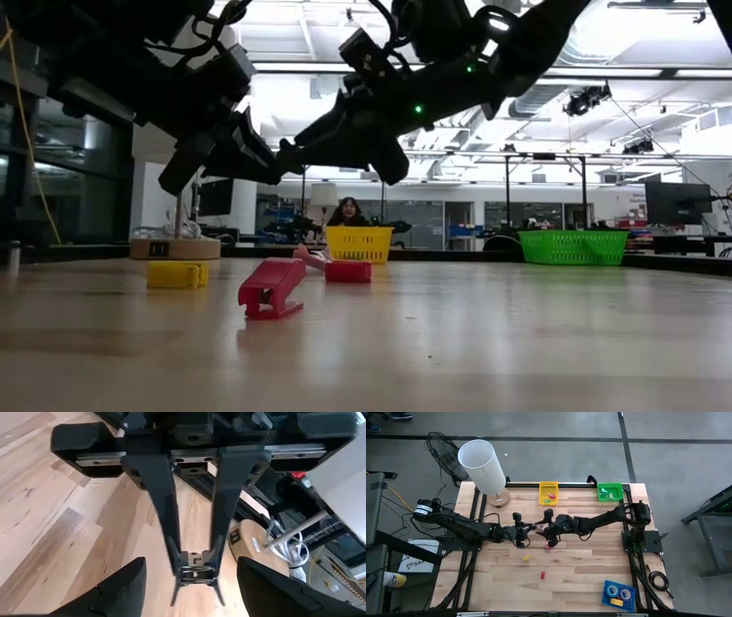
[INFO] tool tip to the black stapler remover located at (196, 568): 3.4 centimeters
